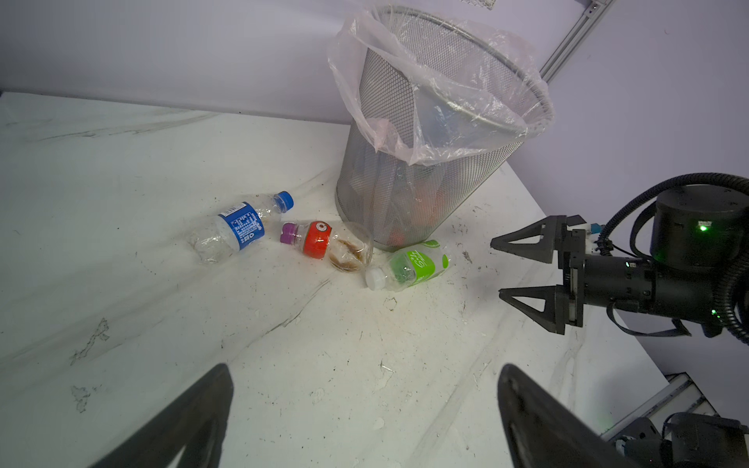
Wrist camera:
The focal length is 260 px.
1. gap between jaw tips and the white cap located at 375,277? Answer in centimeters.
Approx. 34.2 centimeters
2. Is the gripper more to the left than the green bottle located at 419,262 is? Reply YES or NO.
YES
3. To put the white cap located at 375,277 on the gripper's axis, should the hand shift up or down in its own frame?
Down
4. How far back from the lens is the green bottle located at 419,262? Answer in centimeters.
Approx. 42.5 centimeters
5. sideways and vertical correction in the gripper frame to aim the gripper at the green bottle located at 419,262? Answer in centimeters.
8.9 centimeters to the right, 14.6 centimeters down
